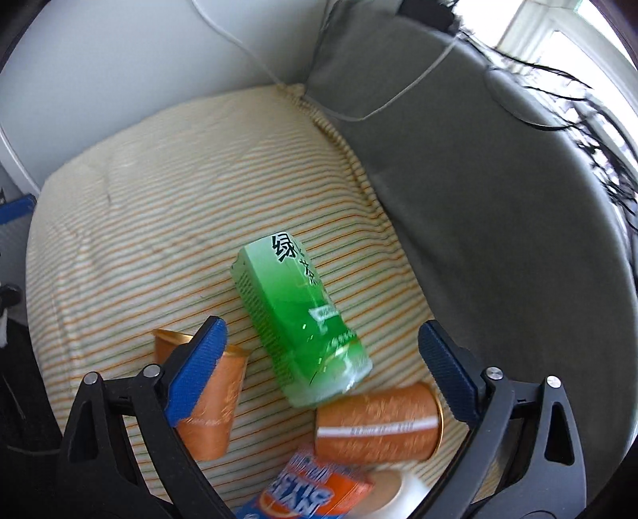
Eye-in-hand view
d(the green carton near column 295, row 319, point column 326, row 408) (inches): 2.5
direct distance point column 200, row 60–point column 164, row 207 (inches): 10.5
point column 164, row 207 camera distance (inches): 9.0
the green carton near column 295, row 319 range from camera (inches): 5.8
